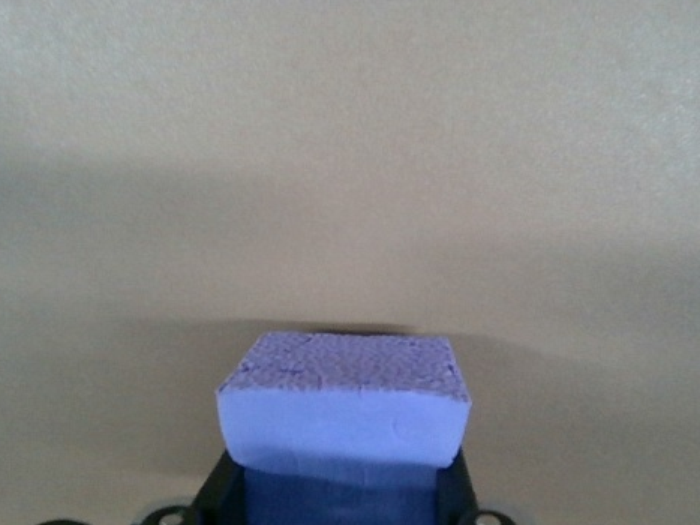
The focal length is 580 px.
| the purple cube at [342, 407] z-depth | 0.132 metres |
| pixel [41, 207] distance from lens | 0.213 metres |
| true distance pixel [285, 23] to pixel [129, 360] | 0.135 metres |
